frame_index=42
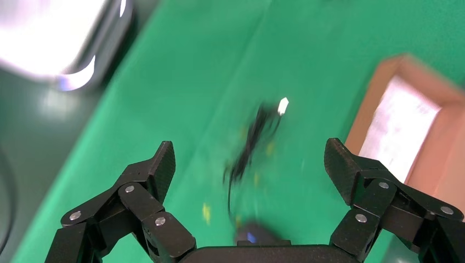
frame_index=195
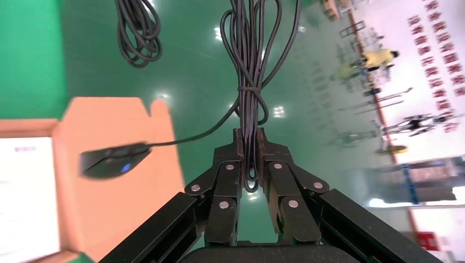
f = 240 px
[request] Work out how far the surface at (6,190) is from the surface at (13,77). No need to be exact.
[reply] Around 21 cm.
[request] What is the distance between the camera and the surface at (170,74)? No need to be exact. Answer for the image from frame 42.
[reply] Around 37 cm.
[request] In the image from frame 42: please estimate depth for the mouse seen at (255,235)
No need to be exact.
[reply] Around 41 cm.
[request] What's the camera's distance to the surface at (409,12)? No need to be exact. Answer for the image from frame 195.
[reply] Around 393 cm.
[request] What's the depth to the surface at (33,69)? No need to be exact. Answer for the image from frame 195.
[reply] Around 47 cm.
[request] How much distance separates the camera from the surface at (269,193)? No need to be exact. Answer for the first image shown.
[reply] Around 41 cm.
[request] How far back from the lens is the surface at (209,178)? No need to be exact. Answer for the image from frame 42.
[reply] Around 39 cm.
